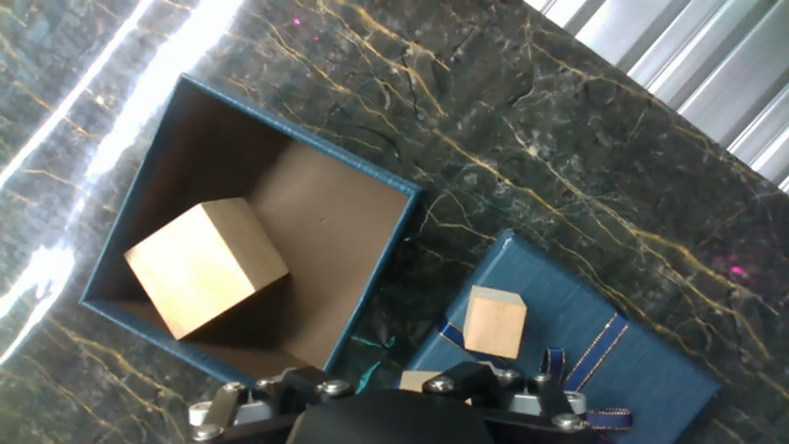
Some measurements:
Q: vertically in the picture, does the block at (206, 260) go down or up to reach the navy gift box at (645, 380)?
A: Down
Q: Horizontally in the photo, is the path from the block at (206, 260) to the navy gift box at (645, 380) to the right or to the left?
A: Right
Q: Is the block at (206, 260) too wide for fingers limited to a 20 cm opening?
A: No
